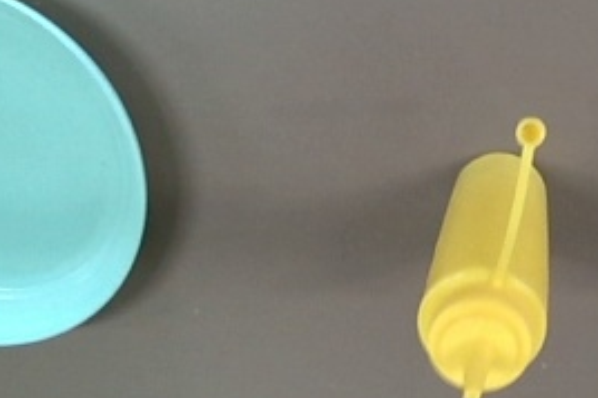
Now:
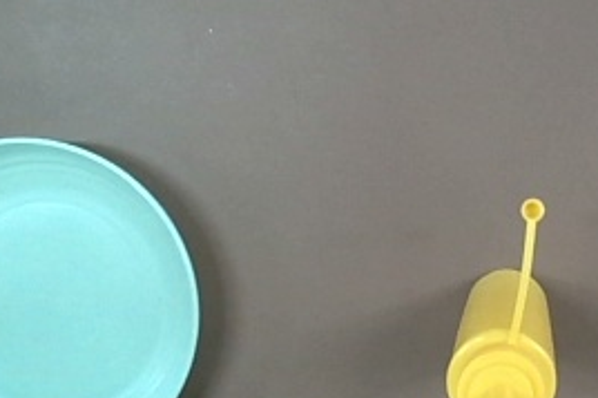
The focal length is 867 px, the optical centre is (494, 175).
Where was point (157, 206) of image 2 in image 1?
[90, 64]
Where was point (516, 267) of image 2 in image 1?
[513, 156]
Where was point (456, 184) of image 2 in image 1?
[447, 50]
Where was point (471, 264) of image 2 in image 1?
[463, 143]
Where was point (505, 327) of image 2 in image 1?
[490, 264]
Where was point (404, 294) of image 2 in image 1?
[384, 172]
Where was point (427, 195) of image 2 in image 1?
[412, 61]
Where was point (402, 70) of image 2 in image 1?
out of view
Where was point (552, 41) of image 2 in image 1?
out of view
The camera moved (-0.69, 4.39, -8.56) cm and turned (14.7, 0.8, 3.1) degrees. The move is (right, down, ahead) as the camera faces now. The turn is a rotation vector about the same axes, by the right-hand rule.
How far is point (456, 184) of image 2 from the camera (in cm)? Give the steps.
Same point in image 1: (447, 50)
Lens distortion: small
Corrected for the turn = (447, 50) rotated by (-14.7, -0.8, -3.1) degrees = (434, 277)
Parallax in y = 277 − 184 = 93 px
Pixels from centre = 277 − 175 = 102 px
Depth = (focal length × move down − pixels from centre × move ahead) ÷ parallax = (867 × 4.39 − 102 × (-8.56)) ÷ 93 = (3806.13 − (-873.12)) ÷ 93 = 4679.25 ÷ 93 = 50.3 cm
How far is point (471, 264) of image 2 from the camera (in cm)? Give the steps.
Same point in image 1: (463, 143)
Lens distortion: small
Corrected for the turn = (463, 143) rotated by (-14.7, -0.8, -3.1) degrees = (454, 371)
Parallax in y = 371 − 264 = 107 px
Pixels from centre = 371 − 175 = 196 px
Depth = (focal length × move down − pixels from centre × move ahead) ÷ parallax = (867 × 4.39 − 196 × (-8.56)) ÷ 107 = (3806.13 − (-1677.76)) ÷ 107 = 5483.89 ÷ 107 = 51.3 cm
